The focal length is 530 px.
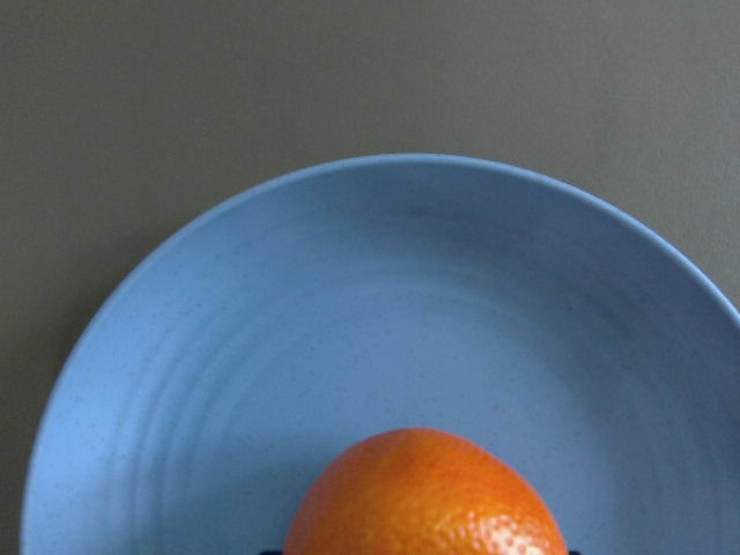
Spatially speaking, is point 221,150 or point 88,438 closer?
point 88,438

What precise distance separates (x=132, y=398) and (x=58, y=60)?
0.403ft

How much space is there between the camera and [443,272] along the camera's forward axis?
0.576ft

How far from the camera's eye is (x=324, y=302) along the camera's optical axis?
17.9 cm

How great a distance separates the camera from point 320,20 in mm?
186

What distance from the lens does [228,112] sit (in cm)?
18.7

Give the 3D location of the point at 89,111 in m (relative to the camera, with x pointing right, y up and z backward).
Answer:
(-0.100, 0.058, -0.189)

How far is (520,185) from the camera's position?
15.4cm

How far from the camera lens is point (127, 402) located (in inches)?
6.71

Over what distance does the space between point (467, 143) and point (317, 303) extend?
75mm

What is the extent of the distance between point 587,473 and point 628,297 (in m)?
0.058

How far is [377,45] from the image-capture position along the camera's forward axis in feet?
0.607

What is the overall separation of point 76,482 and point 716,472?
0.195 meters

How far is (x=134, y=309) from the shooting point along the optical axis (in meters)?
0.163

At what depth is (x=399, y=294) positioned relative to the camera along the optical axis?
178 mm

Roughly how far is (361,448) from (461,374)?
54mm

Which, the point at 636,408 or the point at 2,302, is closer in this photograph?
the point at 636,408

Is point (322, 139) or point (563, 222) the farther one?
point (322, 139)

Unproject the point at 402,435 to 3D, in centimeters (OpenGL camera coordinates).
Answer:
(0.8, -4.0, -13.4)

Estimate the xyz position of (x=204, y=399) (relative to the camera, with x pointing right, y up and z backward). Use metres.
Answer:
(-0.056, -0.042, -0.180)

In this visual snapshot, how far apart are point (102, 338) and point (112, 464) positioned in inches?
1.66
